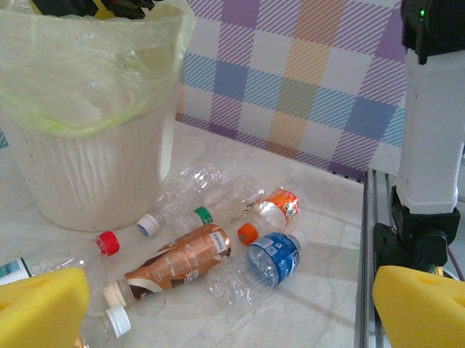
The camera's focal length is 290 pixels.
Distance from the fingertips to the bin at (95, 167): 312 mm.
Out of the blue-labelled bottle at (268, 262) and the orange-labelled bottle at (280, 206), the TCP is closer to the blue-labelled bottle.
The approach-axis offset between the TCP and the brown-labelled bottle at (181, 257) is 207 mm.
Relative to the jaws, the side-to-side position of the brown-labelled bottle at (181, 257) is 59 mm left.
